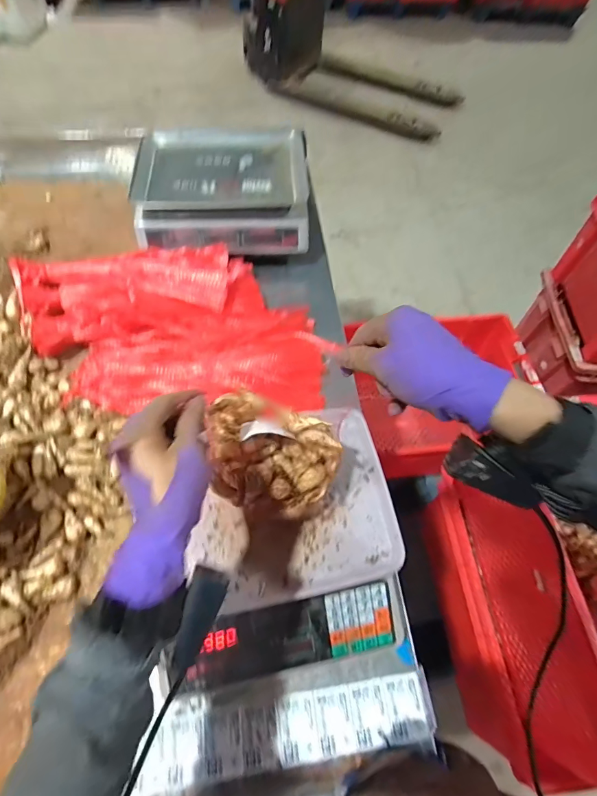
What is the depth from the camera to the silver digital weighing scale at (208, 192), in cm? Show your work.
Edge pixels: (129, 192), (310, 192)
Real span parallel to the image plane ≈ 37.5 cm
Apparent span = 310 - 129 = 181 px
Focal length ≈ 390 px
Depth = focal length · real span / apparent span = 390 · 37.5 / 181 = 80.8 cm
